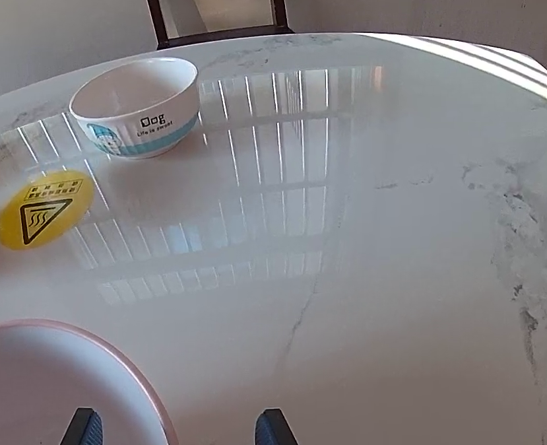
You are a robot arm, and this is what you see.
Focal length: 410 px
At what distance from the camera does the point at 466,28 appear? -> 1.122 metres.
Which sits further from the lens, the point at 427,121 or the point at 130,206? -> The point at 427,121.
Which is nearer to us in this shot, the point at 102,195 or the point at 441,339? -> The point at 441,339.
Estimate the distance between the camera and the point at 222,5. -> 1.014 metres.
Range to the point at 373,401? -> 0.197 metres.
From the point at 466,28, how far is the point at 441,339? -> 1.279 metres.
